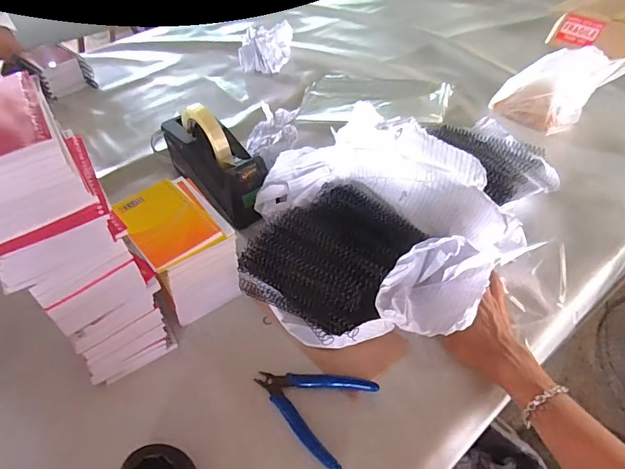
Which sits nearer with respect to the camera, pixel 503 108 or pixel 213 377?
pixel 213 377

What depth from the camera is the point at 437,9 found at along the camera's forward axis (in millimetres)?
1098

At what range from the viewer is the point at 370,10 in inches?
43.48

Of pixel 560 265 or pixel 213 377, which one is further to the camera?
pixel 560 265

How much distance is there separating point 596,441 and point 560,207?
330mm

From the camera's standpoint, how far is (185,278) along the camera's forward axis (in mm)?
471

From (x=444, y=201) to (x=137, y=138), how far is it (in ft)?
1.821

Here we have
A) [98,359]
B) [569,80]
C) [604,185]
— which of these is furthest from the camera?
[569,80]

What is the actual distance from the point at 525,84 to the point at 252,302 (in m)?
0.559

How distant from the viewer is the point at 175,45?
102.2 cm

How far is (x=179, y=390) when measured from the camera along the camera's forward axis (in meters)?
0.459

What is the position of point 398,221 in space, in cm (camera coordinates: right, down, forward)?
(10.8, -1.6, 54.5)

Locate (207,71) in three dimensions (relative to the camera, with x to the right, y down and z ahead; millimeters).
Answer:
(-231, -359, 960)

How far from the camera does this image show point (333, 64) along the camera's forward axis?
909 mm

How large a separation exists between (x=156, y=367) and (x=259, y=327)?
119mm

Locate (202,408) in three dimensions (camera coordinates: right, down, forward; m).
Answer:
(-0.111, 0.176, 0.442)

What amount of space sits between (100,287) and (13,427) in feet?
0.637

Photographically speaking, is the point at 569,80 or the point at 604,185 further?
the point at 569,80

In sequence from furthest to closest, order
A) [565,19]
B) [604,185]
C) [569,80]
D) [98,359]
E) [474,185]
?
[565,19]
[569,80]
[604,185]
[474,185]
[98,359]

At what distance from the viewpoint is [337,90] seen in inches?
32.56

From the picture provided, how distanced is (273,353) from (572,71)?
611mm

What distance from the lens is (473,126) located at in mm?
724

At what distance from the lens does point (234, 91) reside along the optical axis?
2.870ft
